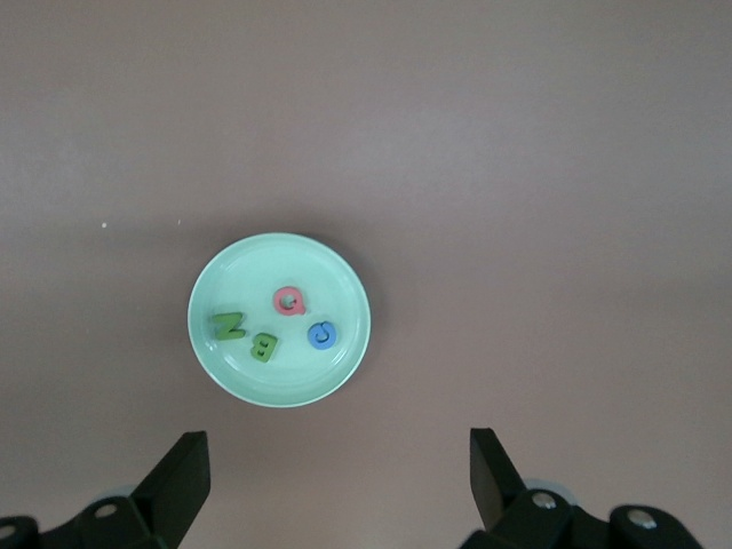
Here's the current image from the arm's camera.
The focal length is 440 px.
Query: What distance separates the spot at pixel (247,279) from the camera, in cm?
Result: 49.4 centimeters
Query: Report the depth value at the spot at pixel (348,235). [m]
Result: 0.492 meters
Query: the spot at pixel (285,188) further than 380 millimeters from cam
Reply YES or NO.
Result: YES
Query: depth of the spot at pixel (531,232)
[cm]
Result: 49.7 centimeters
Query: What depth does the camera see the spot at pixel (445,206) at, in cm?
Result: 48.9 centimeters
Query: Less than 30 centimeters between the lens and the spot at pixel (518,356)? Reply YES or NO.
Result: NO
